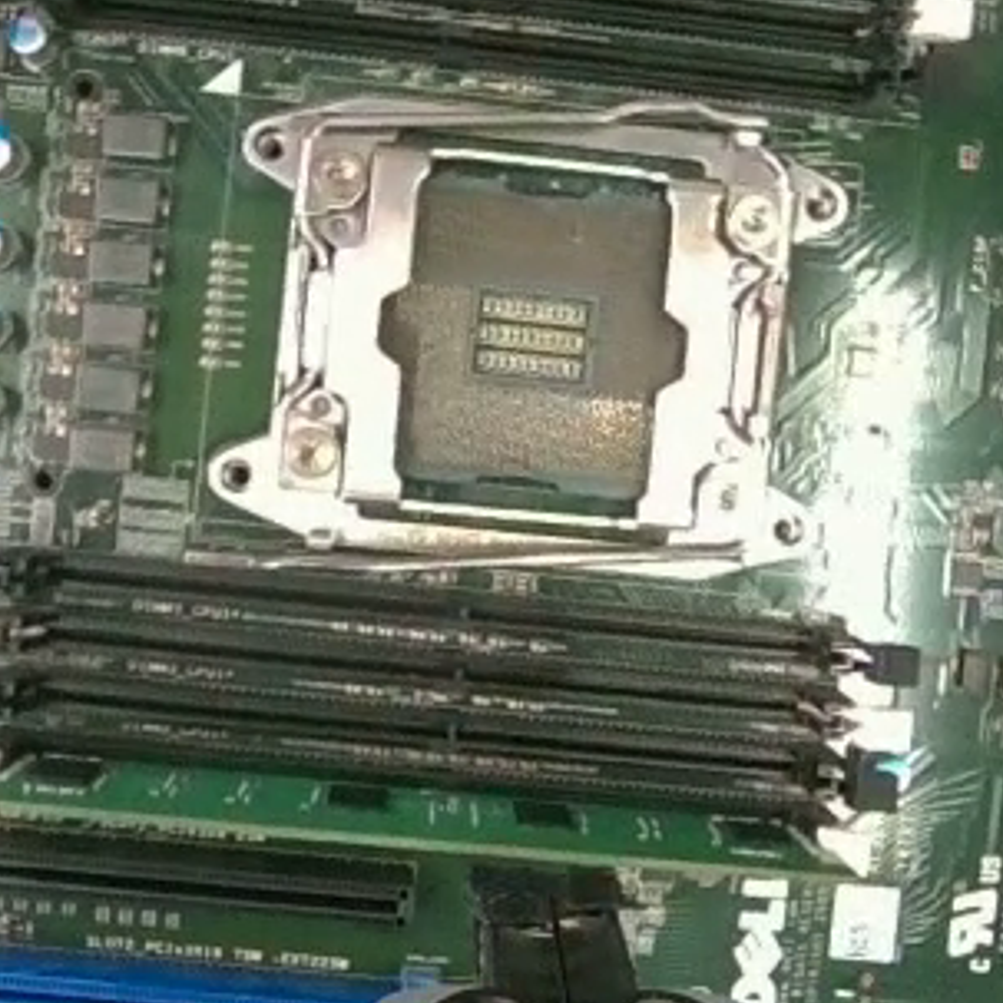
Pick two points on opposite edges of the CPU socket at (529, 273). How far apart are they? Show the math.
Physical span ≈ 7.6 cm
Opposite edges: (522, 560), (533, 114)
Apparent span = √((533 − 522)² + (560 − 114)²) = 446 px
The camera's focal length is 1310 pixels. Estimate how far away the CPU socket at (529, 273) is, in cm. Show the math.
Depth = focal length × physical span ÷ apparent span = 1310 × 7.6 ÷ 446 = 22.3 cm
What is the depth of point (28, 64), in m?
0.22
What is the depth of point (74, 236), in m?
0.22
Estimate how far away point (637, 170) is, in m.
0.22
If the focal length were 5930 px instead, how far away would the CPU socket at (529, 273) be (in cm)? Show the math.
Depth = focal length × physical span ÷ apparent span = 5930 × 7.6 ÷ 446 = 101.0 cm
